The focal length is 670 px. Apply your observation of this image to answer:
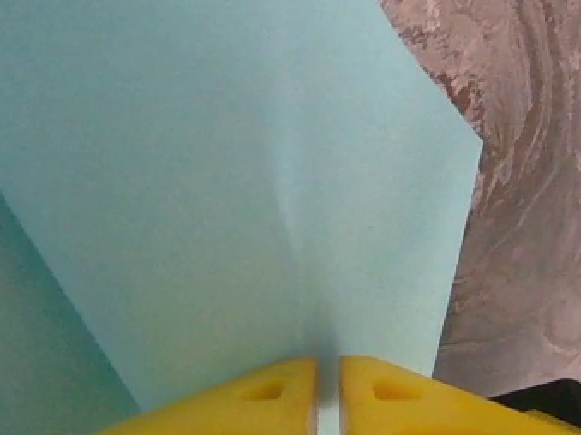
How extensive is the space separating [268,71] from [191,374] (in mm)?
44

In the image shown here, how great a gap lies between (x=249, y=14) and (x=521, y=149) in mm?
88

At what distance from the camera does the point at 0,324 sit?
7.4cm

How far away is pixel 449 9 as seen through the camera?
0.107 metres

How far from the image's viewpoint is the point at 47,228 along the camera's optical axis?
0.073 metres

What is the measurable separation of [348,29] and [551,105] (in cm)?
7.7

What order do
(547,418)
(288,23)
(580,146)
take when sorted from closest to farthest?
(288,23) → (547,418) → (580,146)

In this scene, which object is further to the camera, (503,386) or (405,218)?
(503,386)

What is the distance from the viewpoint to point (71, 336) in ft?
0.266

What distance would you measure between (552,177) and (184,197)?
0.112 metres

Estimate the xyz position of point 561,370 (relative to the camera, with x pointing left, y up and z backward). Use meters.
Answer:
(-0.092, -0.052, -0.231)

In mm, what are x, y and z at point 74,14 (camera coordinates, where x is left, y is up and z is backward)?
(22, 20, -66)

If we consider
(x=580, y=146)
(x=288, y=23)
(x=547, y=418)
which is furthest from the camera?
(x=580, y=146)

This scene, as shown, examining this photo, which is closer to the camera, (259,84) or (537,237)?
(259,84)

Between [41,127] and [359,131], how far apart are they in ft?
0.154

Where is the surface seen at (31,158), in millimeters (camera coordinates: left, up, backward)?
(26, 6, -69)

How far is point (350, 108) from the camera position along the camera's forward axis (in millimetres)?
96

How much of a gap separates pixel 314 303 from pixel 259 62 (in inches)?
1.60

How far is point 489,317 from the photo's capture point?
168 mm

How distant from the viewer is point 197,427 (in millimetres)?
74

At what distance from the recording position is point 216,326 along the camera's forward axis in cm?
9.5

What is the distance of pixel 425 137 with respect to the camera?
0.376 feet

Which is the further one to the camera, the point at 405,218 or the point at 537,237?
the point at 537,237
